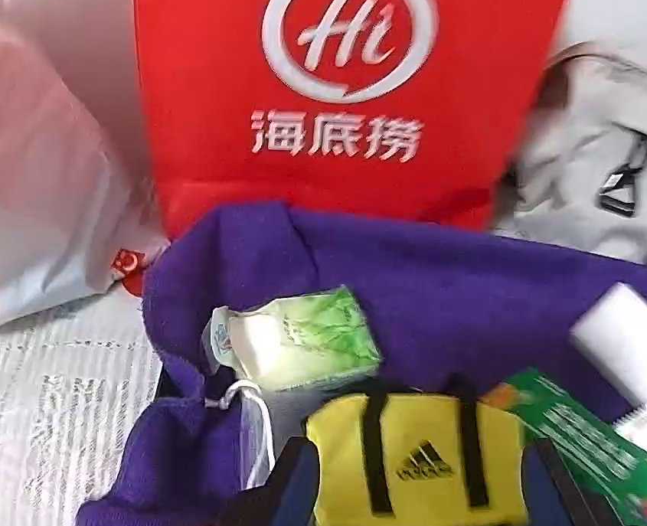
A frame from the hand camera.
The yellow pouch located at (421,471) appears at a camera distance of 19.9 centimetres.
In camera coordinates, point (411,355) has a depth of 26.8 centimetres.
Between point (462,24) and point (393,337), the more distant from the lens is point (393,337).
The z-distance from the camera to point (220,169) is 28.5 centimetres.
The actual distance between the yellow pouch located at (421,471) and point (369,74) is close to 20.2 centimetres.
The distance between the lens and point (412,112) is 25.3 centimetres.
